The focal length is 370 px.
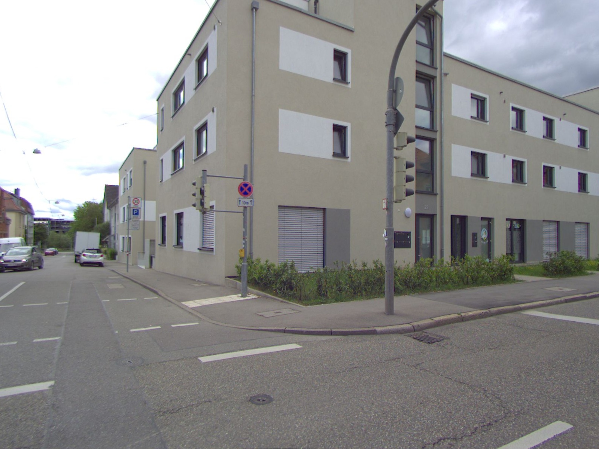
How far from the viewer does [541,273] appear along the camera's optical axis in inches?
531

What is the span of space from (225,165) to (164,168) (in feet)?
30.4

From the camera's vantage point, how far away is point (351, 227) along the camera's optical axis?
48.9 ft

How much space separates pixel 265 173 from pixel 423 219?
28.8 feet

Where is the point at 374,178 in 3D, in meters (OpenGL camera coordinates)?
(3.12, 1.86, -15.60)

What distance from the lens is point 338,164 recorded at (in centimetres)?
1455

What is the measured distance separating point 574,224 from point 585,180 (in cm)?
317

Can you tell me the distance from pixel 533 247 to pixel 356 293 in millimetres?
18152

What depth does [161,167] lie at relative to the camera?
20385mm

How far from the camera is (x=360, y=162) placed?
598 inches

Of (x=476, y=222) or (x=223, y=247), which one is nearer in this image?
(x=223, y=247)

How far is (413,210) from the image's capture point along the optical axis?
17.0m

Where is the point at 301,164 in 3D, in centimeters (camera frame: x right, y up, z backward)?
(4, 213, -1364)

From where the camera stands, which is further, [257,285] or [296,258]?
[296,258]

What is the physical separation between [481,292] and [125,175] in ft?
110

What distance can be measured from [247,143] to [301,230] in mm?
3643

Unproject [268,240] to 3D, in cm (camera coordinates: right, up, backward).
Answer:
(-109, -54, -1285)

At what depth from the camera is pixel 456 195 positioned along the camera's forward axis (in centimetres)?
1844

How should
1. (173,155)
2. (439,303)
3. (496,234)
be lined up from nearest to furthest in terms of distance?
1. (439,303)
2. (173,155)
3. (496,234)

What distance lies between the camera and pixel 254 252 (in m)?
12.6

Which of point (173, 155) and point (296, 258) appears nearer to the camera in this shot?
point (296, 258)

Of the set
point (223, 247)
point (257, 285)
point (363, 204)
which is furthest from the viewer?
point (363, 204)

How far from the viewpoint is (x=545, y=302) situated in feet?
28.9
